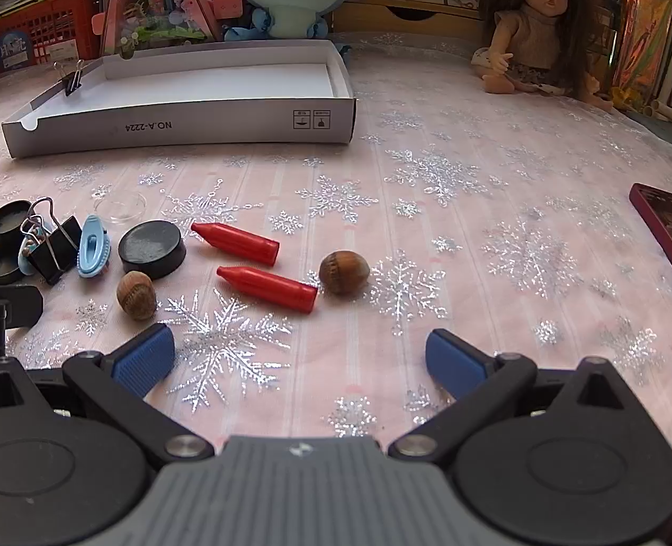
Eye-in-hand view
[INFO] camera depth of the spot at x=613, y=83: 51 cm
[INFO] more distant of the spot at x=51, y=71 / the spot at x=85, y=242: The spot at x=51, y=71
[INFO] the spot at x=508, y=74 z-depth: 45 cm
